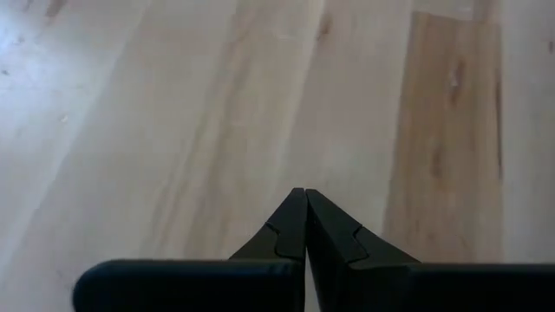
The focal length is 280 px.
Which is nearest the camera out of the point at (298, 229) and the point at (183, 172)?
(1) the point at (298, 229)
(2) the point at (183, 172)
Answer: (1) the point at (298, 229)
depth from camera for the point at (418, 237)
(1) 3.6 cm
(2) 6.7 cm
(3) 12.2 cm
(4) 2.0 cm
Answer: (3) 12.2 cm
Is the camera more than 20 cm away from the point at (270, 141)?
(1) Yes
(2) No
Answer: (2) No
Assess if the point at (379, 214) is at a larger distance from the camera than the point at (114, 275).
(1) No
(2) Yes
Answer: (2) Yes
